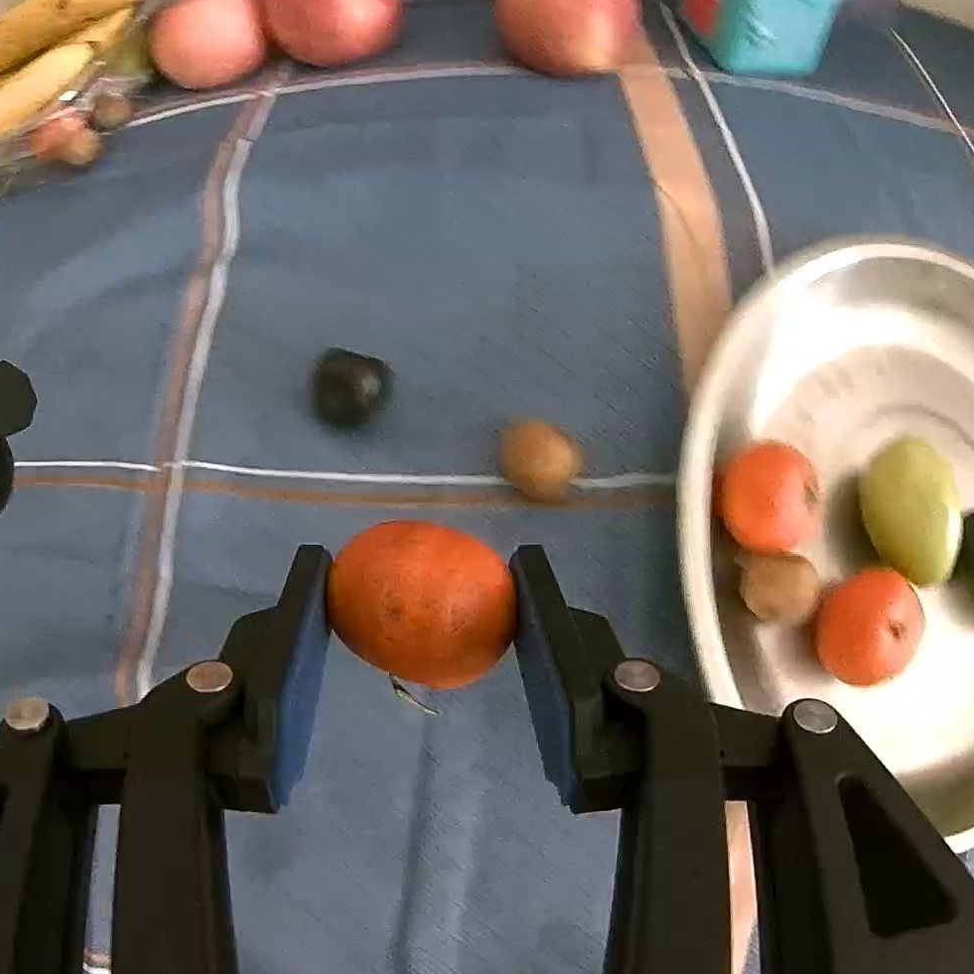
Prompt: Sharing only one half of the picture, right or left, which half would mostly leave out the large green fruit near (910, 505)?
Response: left

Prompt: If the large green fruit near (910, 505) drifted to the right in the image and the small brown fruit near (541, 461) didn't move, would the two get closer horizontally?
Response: no

